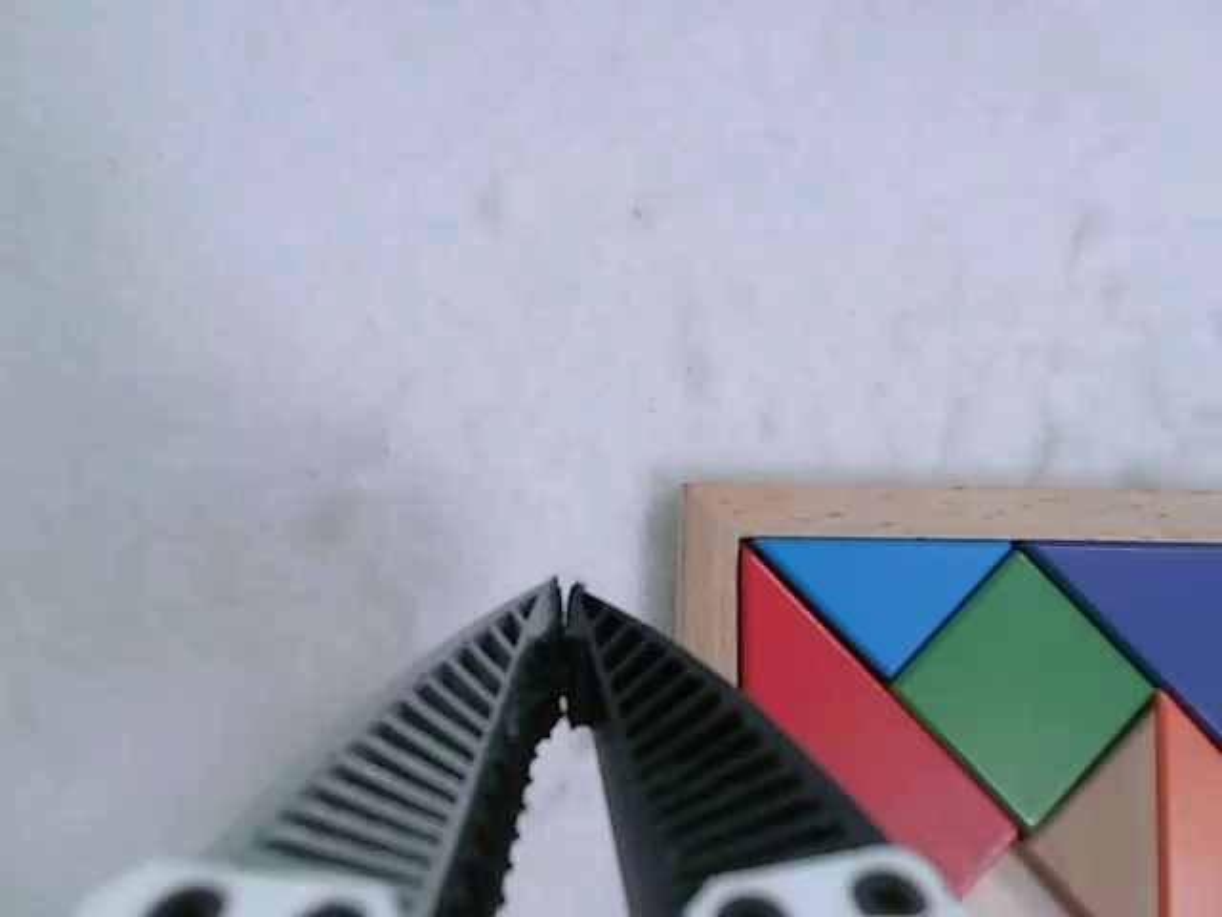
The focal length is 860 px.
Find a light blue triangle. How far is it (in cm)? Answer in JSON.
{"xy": [884, 591], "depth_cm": 15.0}
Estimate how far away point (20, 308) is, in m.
0.157
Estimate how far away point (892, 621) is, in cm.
14.9
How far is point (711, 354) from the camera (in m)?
0.163
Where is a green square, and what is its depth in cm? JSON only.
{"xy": [1020, 686], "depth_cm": 14.9}
